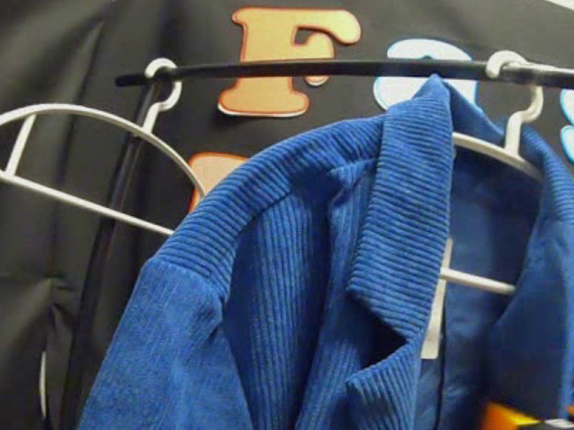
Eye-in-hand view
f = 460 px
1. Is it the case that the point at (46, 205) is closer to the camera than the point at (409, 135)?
Nope
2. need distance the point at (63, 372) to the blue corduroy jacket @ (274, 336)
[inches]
Approximately 30.8 inches
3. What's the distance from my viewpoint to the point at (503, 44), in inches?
Approximately 35.5 inches
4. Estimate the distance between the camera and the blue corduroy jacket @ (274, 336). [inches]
Approximately 8.0 inches
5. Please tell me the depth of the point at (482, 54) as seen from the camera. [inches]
Approximately 35.1 inches
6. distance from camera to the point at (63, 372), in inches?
Approximately 30.8 inches
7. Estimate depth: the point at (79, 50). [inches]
Approximately 33.8 inches
